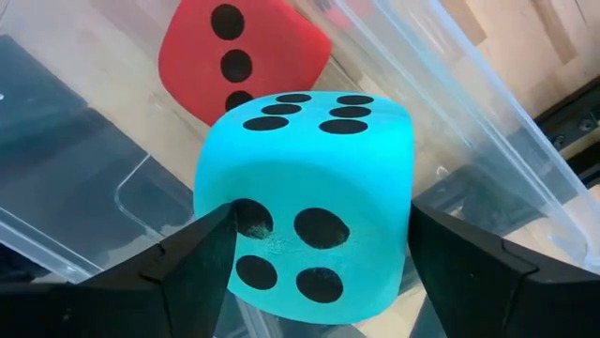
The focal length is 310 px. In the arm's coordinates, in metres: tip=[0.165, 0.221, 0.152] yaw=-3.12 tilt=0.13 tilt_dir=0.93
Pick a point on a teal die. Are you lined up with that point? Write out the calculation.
Teal die: at (305, 203)
Going straight down, the gripper lands at: (328, 219)
Offset right in the image ≈ -0.008 m
Offset up in the image ≈ 0.011 m
Image right, in the arm's axes = (cos(yaw), sin(yaw)) = (cos(-3.12), sin(-3.12)) = (-1.000, -0.022)
Image up, in the arm's axes = (-sin(yaw), cos(yaw)) = (0.022, -1.000)
Move = offset right × image right + offset up × image up = -0.008 × (-1.000, -0.022) + 0.011 × (0.022, -1.000) = (0.008, -0.011) m
Target = tip + move = (0.165, 0.221) + (0.008, -0.011) = (0.173, 0.210) m
Length of the move = √(0.008² + (-0.011)²) = 0.014 m
Lined up (within 0.02 m)? 0.014 < 0.02, so yes
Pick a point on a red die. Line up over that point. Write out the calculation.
Red die: at (243, 61)
Going straight down, the gripper lands at: (328, 219)
Offset right in the image ≈ -0.048 m
Offset up in the image ≈ 0.043 m
Image right, in the arm's axes = (cos(yaw), sin(yaw)) = (cos(-3.12), sin(-3.12)) = (-1.000, -0.022)
Image up, in the arm's axes = (-sin(yaw), cos(yaw)) = (0.022, -1.000)
Move = offset right × image right + offset up × image up = -0.048 × (-1.000, -0.022) + 0.043 × (0.022, -1.000) = (0.049, -0.042) m
Target = tip + move = (0.165, 0.221) + (0.049, -0.042) = (0.214, 0.179) m
Length of the move = √(0.049² + (-0.042)²) = 0.065 m
Already lined up (within 0.02 m)? 0.065 ≥ 0.02, so no
